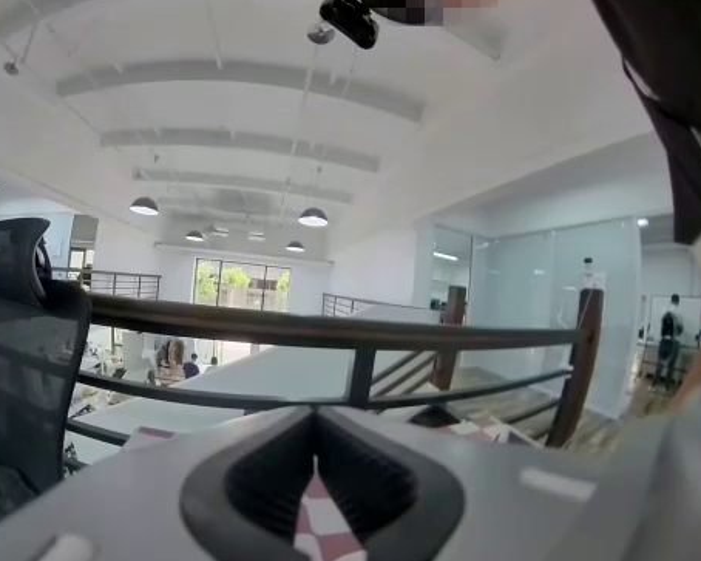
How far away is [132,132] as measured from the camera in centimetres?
274.8

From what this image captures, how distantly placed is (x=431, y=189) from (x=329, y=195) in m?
2.971

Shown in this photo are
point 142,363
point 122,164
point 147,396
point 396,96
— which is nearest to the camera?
point 147,396

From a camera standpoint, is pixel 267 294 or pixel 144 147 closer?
pixel 144 147

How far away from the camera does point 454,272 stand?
15.255 ft

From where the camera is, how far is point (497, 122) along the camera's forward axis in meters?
2.003

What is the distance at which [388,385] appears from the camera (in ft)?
7.439

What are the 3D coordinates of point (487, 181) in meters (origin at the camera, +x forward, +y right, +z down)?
(2.234, 1.434, -1.017)

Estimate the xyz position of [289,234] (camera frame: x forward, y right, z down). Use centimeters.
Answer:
(612.5, -162.9, -128.0)

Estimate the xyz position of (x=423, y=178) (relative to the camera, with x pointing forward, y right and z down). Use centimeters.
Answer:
(327.4, 109.0, -147.3)

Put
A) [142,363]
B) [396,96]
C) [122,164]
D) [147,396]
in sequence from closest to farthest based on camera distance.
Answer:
[147,396]
[396,96]
[122,164]
[142,363]

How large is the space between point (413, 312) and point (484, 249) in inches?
105.95

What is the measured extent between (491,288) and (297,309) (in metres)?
4.421

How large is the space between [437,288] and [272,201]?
442.9cm

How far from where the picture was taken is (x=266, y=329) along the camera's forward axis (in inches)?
19.33

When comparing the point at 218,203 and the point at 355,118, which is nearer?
the point at 355,118

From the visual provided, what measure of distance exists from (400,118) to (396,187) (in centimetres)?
117.5

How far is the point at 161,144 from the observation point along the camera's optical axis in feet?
9.913

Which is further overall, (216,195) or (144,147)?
(216,195)

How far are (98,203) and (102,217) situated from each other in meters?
0.382

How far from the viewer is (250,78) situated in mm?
2248

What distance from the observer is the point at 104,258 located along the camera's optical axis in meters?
3.405

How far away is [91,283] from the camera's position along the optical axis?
10.577 feet
